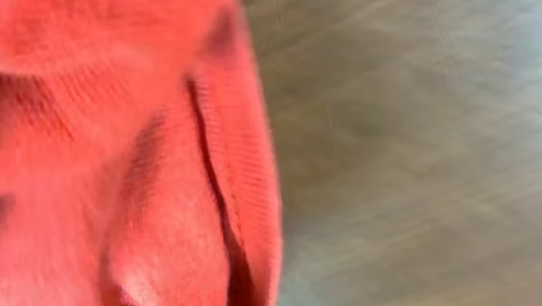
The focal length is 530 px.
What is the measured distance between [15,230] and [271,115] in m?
0.052

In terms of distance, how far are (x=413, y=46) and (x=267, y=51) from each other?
2.2cm

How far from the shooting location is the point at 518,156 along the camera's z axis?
0.093m

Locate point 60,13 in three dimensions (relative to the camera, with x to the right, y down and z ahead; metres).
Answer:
(-0.032, -0.021, 0.077)

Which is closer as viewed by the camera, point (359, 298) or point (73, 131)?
point (73, 131)

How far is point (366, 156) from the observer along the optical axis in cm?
9.2

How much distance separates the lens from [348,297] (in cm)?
10.8

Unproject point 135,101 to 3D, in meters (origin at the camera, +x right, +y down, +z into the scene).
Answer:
(-0.022, -0.009, 0.085)

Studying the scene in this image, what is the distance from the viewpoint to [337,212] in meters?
0.097

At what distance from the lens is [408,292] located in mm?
108

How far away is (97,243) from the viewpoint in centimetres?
9.4

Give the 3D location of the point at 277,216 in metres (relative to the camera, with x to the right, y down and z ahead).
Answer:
(0.001, 0.012, 0.097)

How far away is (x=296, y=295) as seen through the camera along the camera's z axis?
0.351 ft

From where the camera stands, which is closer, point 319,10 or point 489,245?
point 319,10

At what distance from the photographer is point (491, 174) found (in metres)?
0.095

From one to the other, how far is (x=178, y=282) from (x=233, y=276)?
0.010 m

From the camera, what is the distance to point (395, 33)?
0.269 ft

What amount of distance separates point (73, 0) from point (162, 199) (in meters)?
0.037

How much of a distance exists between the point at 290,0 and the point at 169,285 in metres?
0.054

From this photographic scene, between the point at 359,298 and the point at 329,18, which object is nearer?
the point at 329,18
